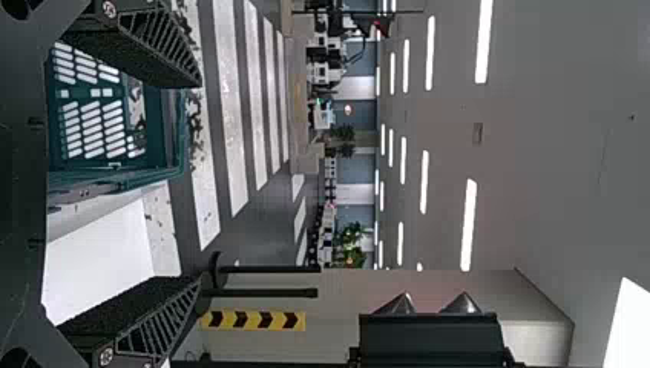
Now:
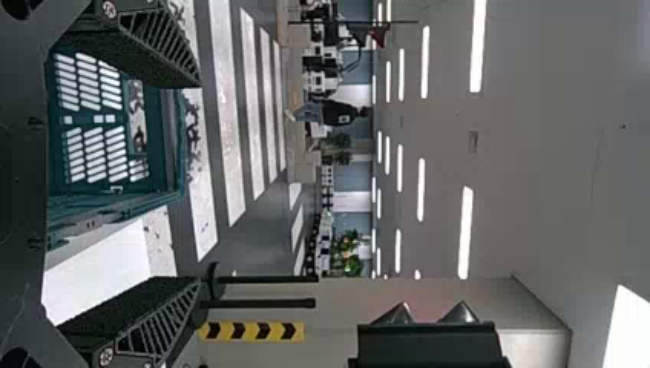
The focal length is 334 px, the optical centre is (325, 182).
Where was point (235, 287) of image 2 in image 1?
[238, 276]
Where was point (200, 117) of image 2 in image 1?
[202, 106]
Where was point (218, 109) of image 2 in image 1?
[221, 100]
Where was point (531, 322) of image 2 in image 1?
[533, 314]
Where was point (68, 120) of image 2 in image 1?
[64, 93]
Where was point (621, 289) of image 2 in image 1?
[626, 282]
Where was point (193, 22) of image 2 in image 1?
[196, 9]
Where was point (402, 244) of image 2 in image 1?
[404, 237]
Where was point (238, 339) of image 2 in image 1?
[240, 328]
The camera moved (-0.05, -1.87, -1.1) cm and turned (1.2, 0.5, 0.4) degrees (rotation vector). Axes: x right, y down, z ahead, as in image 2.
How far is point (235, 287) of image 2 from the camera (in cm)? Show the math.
In image 1: (238, 276)
Lens distortion: small
Corrected for the turn = (238, 276) rotated by (-1.2, -0.5, -0.4) degrees = (235, 284)
Parallax in y = 284 - 287 = -3 px, too small to triangulate
Estimated depth ≈ 307.4 cm
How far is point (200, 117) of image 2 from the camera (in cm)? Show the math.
In image 1: (202, 106)
Lens distortion: small
Corrected for the turn = (202, 106) rotated by (-1.2, -0.5, -0.4) degrees = (199, 114)
Parallax in y = 114 - 117 = -3 px, too small to triangulate
Estimated depth ≈ 255.7 cm
